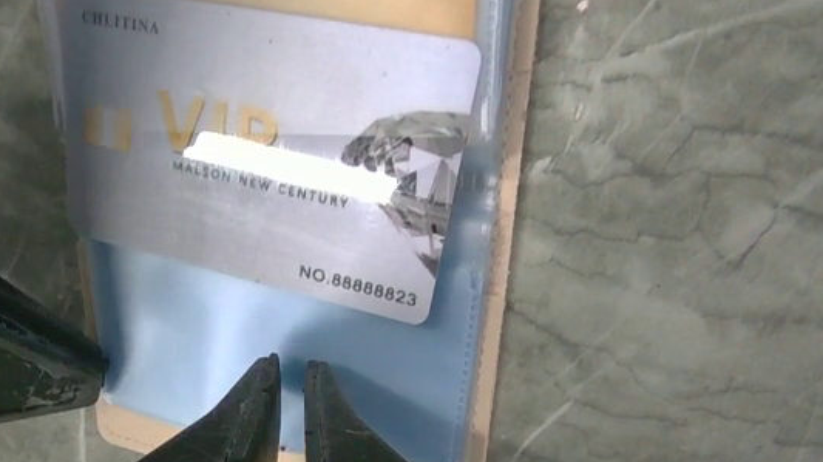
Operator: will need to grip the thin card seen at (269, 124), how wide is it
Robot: About 53 mm
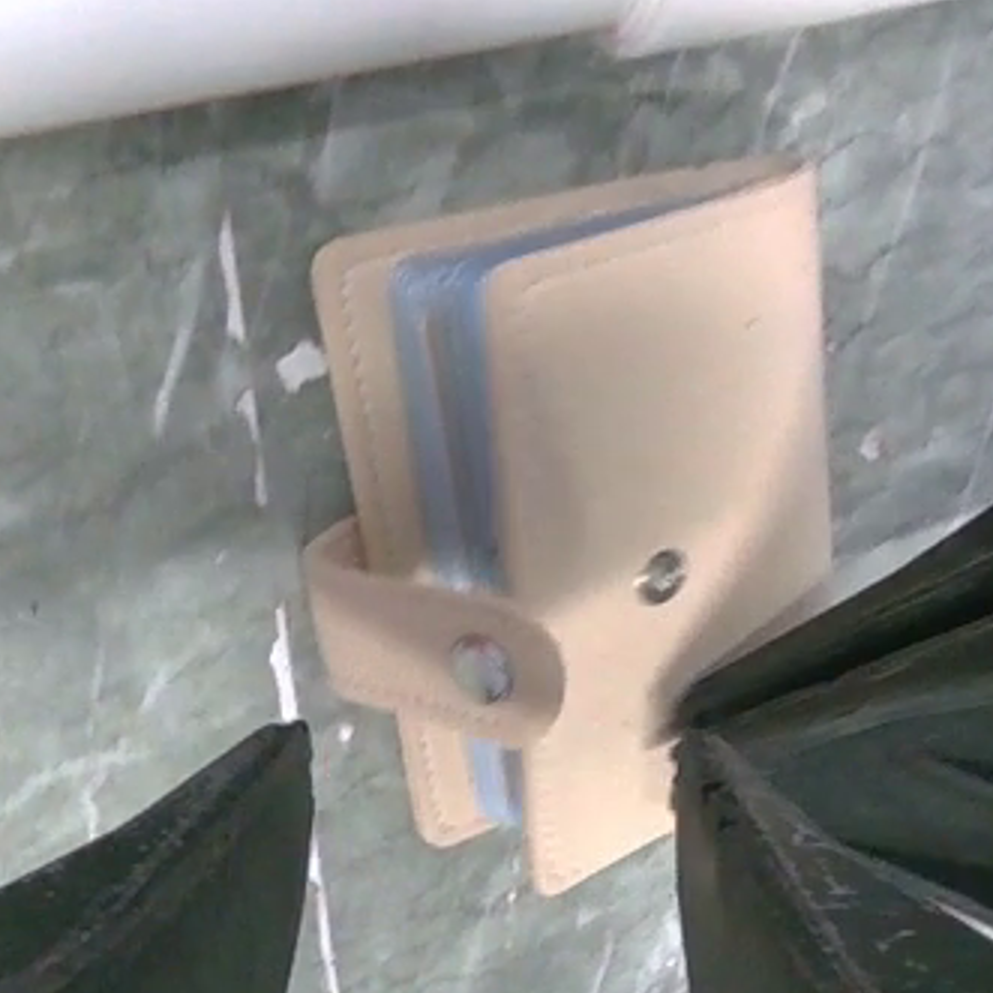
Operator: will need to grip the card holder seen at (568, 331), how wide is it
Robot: About 83 mm
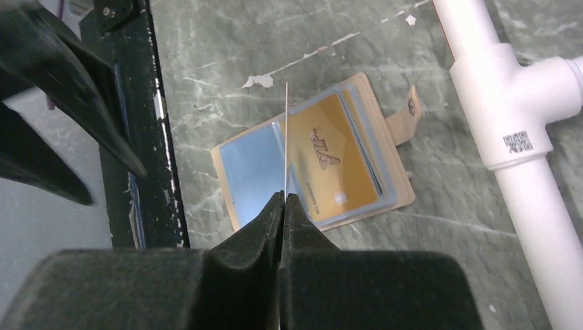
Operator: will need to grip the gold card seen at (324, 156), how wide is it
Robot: About 53 mm
